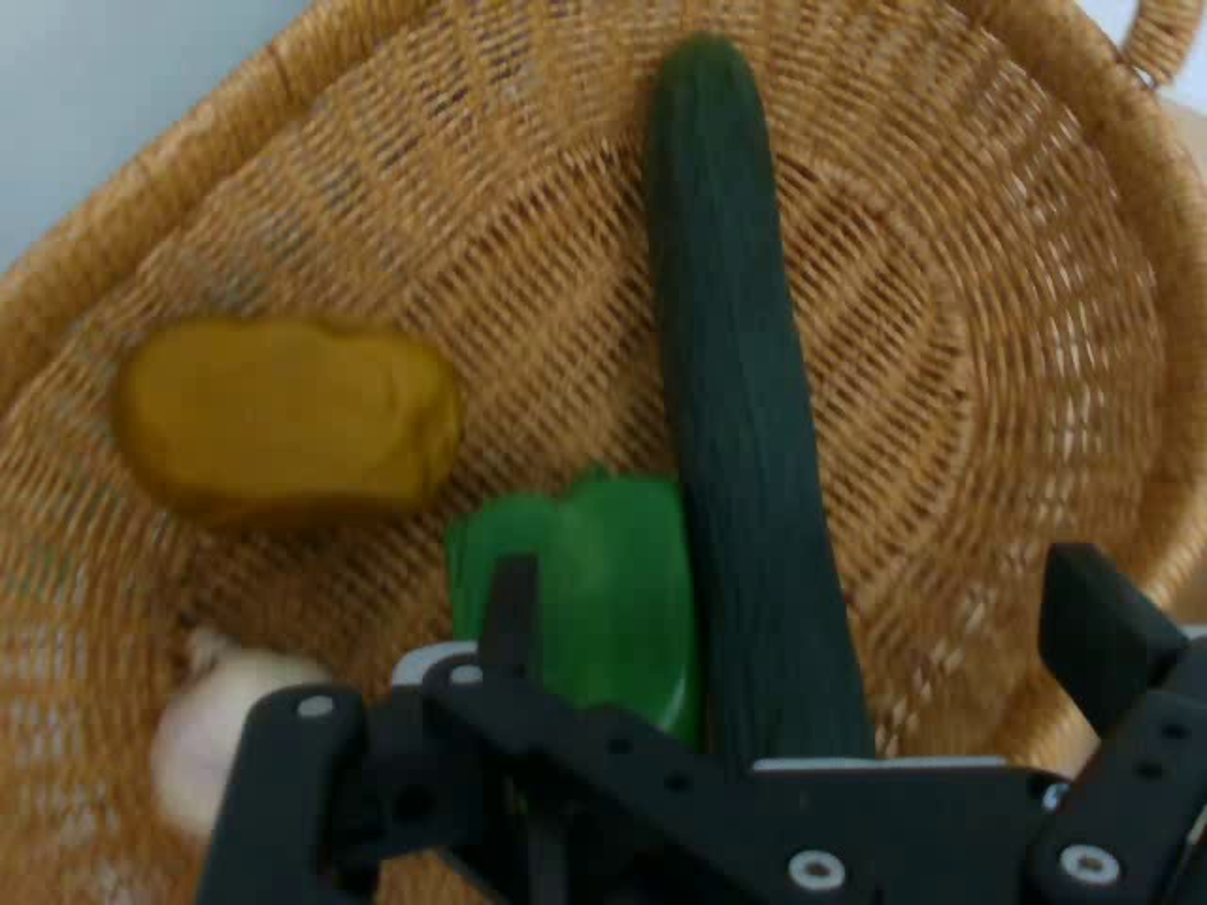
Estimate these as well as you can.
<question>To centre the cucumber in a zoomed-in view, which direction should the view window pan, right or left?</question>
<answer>right</answer>
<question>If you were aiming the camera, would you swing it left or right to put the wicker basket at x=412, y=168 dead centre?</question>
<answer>left</answer>
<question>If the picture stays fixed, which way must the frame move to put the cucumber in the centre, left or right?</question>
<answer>right</answer>
